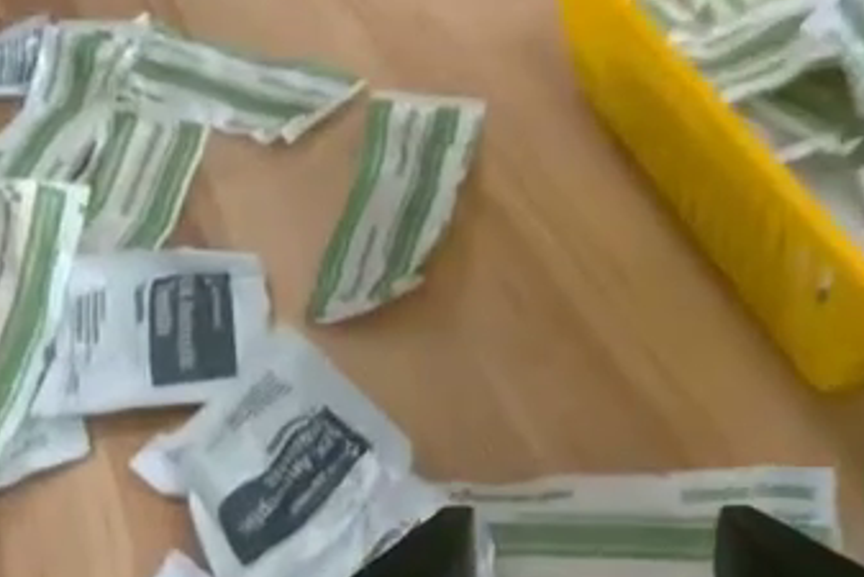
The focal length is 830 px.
Prompt: From this photo, how wide is the white packet at pixel (167, 306)? Roughly is fine. Write numbers in words.
Response: two inches

Prompt: From where this photo was taken, how far away is the white packet at pixel (167, 306)? Roughly is fine. Write numbers in words.
Response: eight inches

